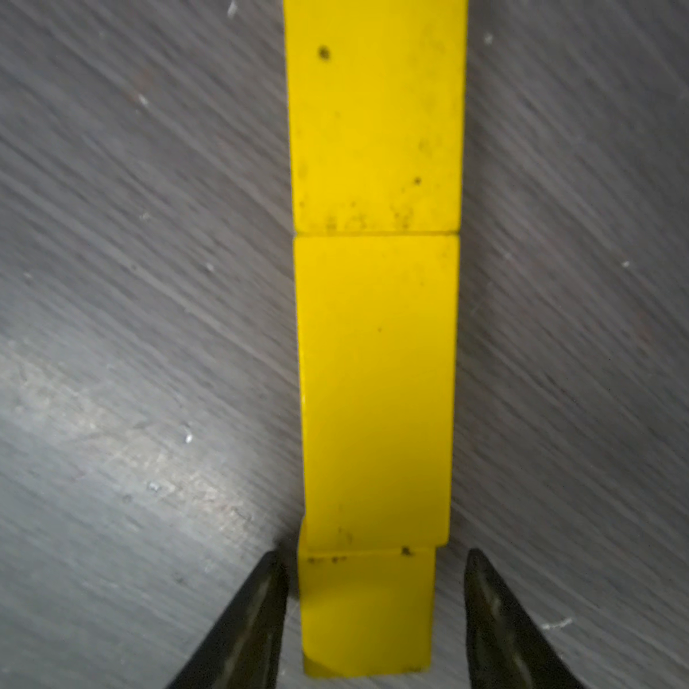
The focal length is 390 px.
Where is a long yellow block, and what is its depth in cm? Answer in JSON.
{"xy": [375, 58], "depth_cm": 6.3}
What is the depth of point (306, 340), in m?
0.071
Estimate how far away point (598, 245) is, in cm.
8.7
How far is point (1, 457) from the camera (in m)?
0.088
